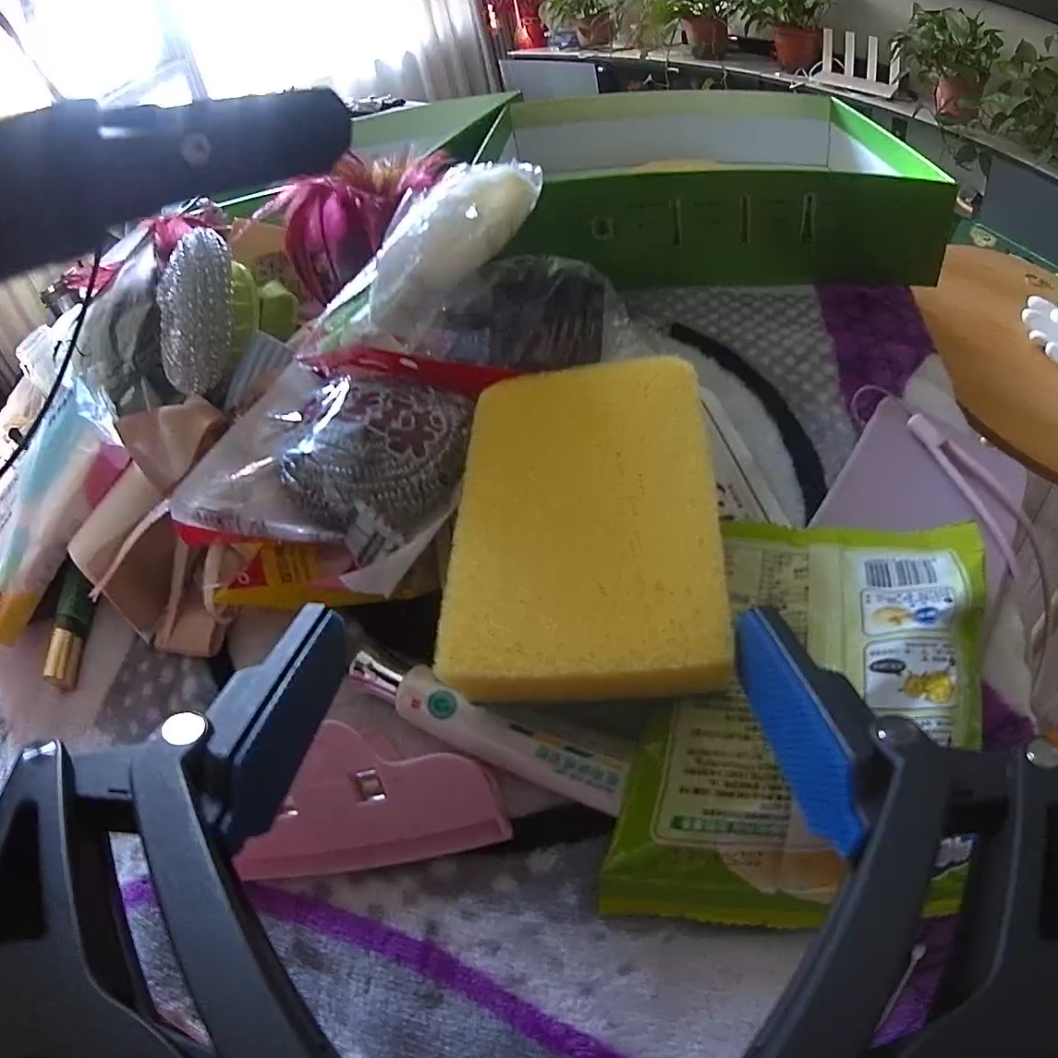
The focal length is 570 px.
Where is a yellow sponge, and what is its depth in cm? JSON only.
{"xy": [587, 551], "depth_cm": 13.3}
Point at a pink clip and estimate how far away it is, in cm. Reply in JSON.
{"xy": [356, 808], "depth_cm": 12.9}
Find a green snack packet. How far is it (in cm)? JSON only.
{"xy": [711, 843], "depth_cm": 10.7}
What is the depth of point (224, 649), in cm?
18.3
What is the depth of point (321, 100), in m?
0.087
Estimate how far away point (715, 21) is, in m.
1.274
